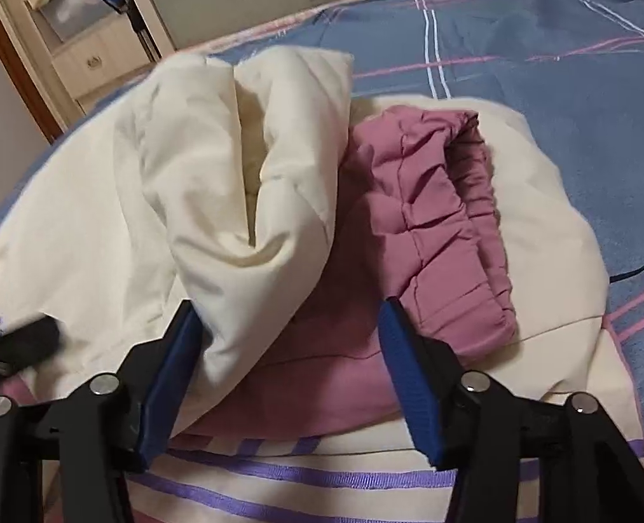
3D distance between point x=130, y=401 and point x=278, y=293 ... 0.050 meters
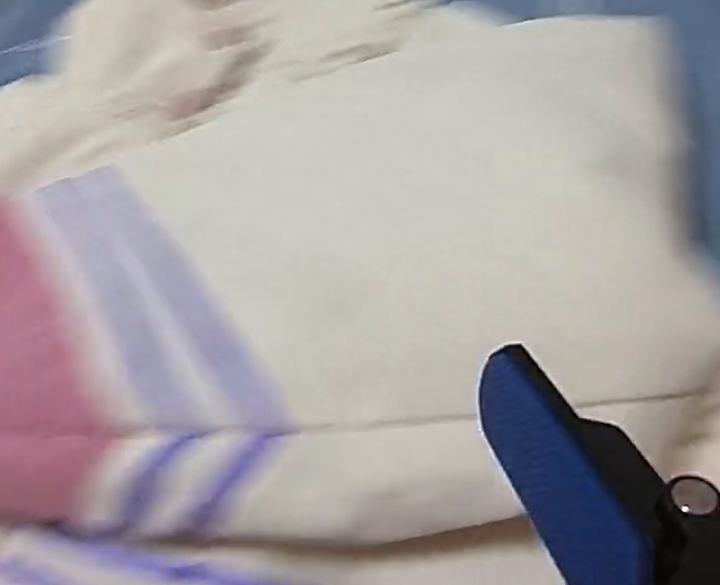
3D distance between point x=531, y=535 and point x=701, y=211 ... 0.148 meters
